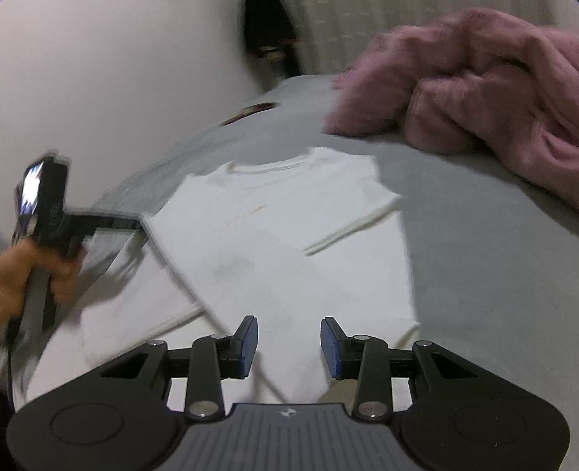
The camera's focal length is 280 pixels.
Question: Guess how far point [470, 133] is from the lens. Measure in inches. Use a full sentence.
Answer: The estimated depth of point [470, 133] from the camera is 13.4 in.

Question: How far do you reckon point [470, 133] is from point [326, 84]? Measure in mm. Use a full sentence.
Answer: The distance from point [470, 133] to point [326, 84] is 996 mm.

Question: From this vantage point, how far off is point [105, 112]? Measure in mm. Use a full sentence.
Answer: In camera coordinates, point [105, 112] has a depth of 1108 mm.

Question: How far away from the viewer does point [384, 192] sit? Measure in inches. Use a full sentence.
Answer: The camera sees point [384, 192] at a depth of 11.6 in.

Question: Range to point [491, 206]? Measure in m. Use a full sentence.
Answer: Point [491, 206] lies at roughly 0.254 m from the camera.

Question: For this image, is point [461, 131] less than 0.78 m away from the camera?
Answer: Yes

